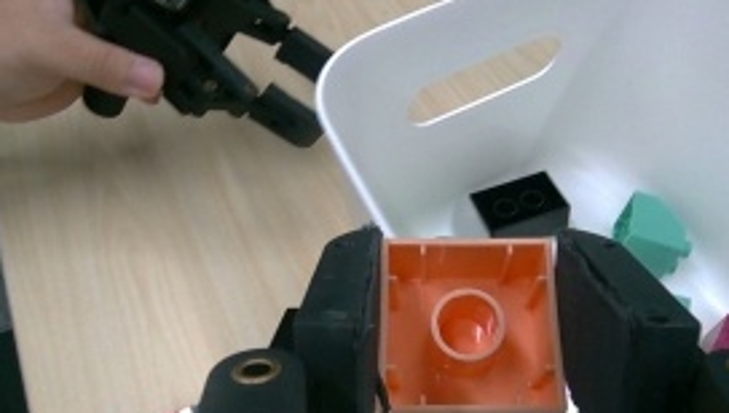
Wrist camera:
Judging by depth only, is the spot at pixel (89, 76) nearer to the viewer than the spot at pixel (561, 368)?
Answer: No
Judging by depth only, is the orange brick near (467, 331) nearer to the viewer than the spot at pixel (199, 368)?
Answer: Yes
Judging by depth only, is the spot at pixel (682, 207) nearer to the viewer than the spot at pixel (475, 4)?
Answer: No
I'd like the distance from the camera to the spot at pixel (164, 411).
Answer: 11.8 in
